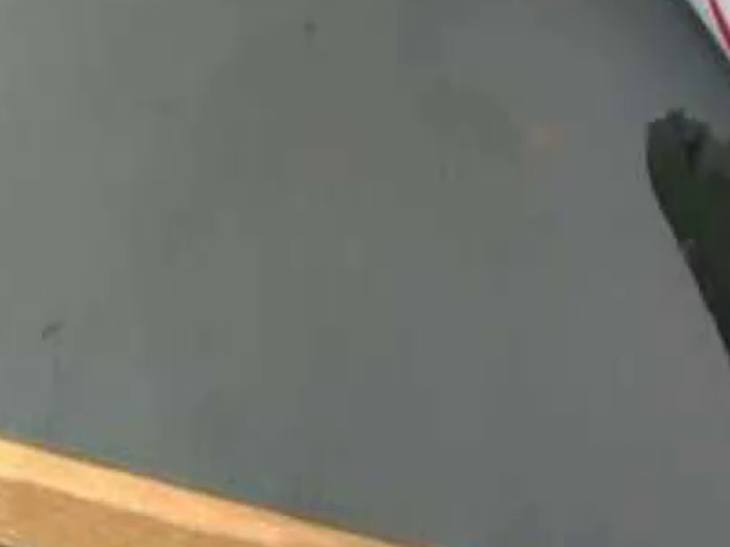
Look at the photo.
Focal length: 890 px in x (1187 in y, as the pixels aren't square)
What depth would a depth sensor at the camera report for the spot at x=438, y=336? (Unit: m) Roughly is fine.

Approximately 0.25 m

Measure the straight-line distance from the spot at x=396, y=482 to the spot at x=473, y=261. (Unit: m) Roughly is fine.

Approximately 0.07 m

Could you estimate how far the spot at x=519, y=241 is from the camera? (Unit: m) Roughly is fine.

Approximately 0.28 m

